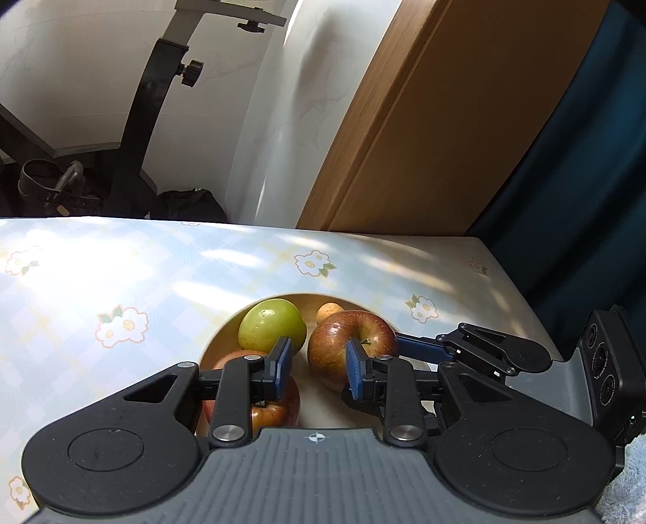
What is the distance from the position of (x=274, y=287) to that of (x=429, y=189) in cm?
27.2

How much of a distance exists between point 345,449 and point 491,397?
0.168 ft

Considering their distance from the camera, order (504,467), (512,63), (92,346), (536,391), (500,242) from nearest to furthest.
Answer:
(504,467) < (536,391) < (92,346) < (512,63) < (500,242)

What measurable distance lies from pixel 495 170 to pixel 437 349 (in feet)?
1.204

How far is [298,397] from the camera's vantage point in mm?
156

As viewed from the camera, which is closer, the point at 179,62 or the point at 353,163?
the point at 353,163

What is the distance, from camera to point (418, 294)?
1.146ft

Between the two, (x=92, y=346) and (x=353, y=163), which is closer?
(x=92, y=346)

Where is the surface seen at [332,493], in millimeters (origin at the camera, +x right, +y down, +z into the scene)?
(3, 40, 43)

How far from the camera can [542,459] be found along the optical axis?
0.134 ft

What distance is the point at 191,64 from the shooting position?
414mm

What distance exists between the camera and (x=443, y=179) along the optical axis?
0.394 metres

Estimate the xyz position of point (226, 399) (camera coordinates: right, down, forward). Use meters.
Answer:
(-0.025, 0.035, 0.075)

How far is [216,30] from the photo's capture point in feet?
1.835

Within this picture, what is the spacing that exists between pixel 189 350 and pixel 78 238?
0.554 ft

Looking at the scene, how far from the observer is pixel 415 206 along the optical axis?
1.394 ft

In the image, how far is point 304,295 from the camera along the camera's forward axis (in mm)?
247

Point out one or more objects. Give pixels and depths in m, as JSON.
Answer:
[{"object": "wooden panel", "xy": [424, 121], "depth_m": 0.304}, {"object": "plate", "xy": [216, 341], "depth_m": 0.193}]
